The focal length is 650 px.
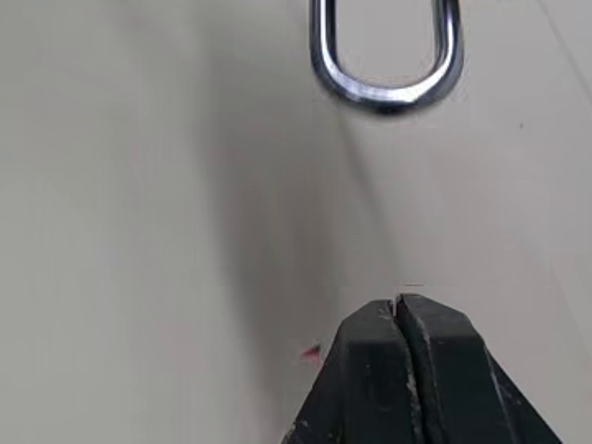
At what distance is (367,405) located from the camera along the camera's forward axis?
6.6cm

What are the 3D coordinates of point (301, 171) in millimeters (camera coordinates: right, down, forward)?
(3, -20, 263)

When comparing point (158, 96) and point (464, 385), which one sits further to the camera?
point (158, 96)

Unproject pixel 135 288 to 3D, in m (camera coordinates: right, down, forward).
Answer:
(-0.050, 0.021, 0.207)

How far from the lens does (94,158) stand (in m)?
0.230

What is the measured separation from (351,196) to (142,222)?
0.087 meters

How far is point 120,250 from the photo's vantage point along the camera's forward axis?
213mm

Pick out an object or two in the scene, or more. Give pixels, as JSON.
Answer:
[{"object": "shackle", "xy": [385, 48]}]

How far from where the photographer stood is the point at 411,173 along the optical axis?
0.943 feet

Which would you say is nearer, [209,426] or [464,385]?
[464,385]

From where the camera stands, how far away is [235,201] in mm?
242

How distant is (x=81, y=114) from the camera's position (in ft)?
0.785

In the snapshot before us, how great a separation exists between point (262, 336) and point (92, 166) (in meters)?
0.083

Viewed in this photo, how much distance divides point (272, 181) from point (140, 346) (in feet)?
0.286

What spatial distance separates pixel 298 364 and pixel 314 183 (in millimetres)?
80

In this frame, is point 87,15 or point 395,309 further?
point 87,15

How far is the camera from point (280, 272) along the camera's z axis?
9.09 inches

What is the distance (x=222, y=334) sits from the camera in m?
0.208
